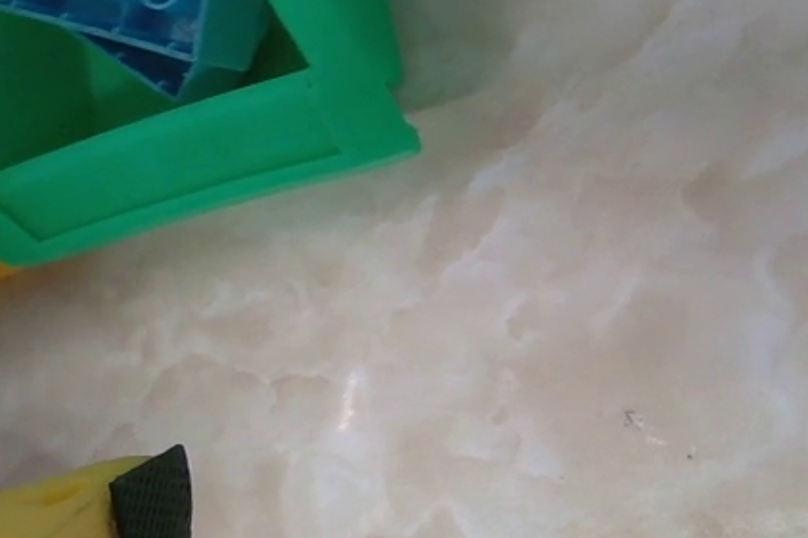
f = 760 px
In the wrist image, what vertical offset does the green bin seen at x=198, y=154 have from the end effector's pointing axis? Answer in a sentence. Looking through the wrist camera, the vertical separation between the gripper's forward line and the green bin seen at x=198, y=154 is 0.8 centimeters up.
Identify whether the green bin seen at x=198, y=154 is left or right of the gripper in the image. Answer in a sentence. Relative to my fingers, the green bin seen at x=198, y=154 is on my left.
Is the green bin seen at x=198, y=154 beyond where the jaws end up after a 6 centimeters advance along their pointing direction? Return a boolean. True
